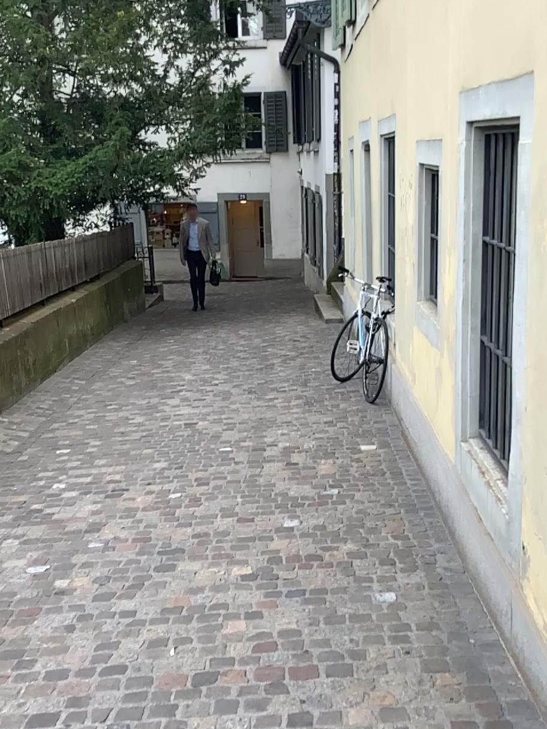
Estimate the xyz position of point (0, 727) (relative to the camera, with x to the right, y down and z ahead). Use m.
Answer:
(-0.85, 1.13, 2.93)

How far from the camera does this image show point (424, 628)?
3426 mm

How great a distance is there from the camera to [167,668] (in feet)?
10.6

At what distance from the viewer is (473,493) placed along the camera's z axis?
13.2 ft

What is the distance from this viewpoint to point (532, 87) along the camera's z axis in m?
2.76

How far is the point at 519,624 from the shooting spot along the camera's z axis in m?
3.11

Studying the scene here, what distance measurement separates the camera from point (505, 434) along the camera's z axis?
11.8 ft

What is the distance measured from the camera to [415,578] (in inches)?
156

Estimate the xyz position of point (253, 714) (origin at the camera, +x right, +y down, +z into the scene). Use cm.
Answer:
(-6, 107, 288)

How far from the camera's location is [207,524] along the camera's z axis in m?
4.73

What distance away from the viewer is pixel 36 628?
144 inches

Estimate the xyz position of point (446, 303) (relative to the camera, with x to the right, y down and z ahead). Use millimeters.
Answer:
(797, -277, 4401)
